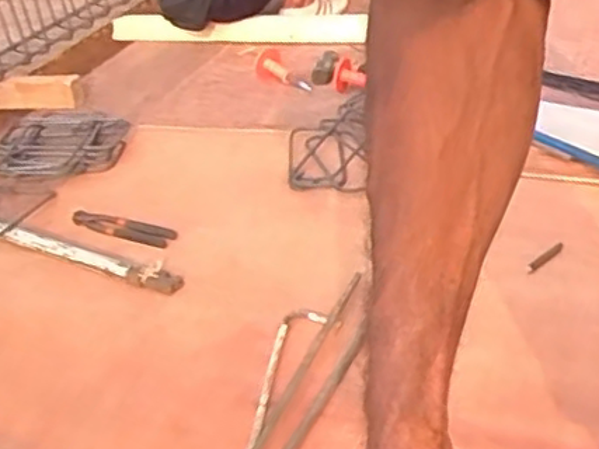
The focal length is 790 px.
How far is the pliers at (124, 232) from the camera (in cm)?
140.0
